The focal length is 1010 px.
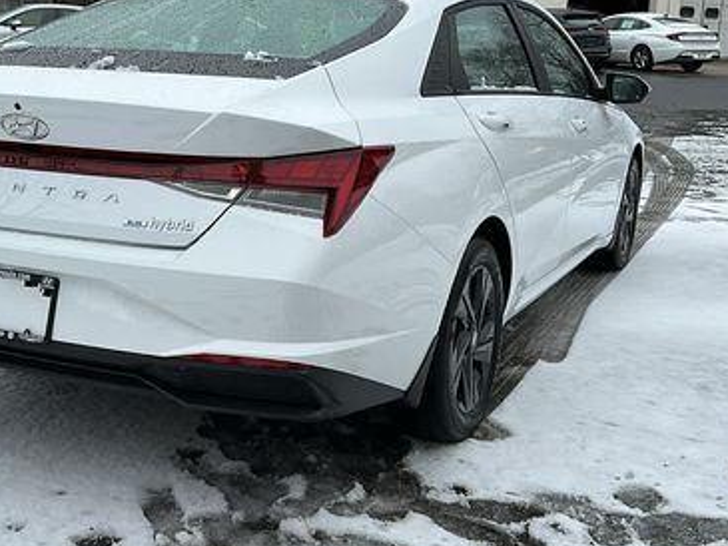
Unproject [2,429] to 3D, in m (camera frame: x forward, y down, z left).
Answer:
(3.31, 0.52, 1.20)

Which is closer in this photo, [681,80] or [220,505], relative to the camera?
[220,505]

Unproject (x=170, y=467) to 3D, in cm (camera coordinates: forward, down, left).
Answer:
(313, 60, 60)

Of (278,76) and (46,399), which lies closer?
(278,76)

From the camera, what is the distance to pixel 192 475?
310cm

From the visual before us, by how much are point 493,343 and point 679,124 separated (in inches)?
449

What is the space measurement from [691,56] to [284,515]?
24986 millimetres

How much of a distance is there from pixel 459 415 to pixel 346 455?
0.40 m

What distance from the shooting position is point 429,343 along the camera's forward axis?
3103 mm

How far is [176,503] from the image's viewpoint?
2.92 metres

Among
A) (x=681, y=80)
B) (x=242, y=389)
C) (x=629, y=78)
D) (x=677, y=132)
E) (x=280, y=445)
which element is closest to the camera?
(x=242, y=389)

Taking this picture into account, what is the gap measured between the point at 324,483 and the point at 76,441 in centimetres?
83

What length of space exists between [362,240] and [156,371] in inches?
25.4

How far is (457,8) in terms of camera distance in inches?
146

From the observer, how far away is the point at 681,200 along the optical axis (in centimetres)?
823

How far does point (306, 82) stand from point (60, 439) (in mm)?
1442

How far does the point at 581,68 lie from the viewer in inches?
196

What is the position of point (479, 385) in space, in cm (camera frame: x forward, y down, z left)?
(364, 39, -40)

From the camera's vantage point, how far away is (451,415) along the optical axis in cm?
335

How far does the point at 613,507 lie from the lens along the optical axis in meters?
3.10

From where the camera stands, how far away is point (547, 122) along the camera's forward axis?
13.6ft

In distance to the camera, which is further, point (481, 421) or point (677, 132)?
point (677, 132)

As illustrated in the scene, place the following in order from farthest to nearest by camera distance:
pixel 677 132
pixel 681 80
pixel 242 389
pixel 681 80, pixel 677 132, pixel 242 389
